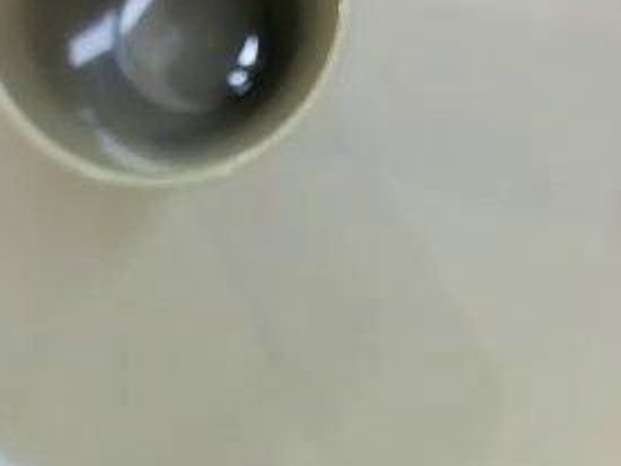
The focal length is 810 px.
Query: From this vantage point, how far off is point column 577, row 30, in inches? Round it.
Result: approximately 14 inches
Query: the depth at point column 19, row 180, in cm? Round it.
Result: approximately 33 centimetres
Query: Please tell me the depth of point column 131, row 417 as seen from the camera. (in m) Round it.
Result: approximately 0.36 metres
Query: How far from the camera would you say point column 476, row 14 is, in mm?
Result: approximately 341 millimetres
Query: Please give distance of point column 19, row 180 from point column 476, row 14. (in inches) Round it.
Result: approximately 8 inches
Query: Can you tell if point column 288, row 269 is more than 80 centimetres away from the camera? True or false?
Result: false
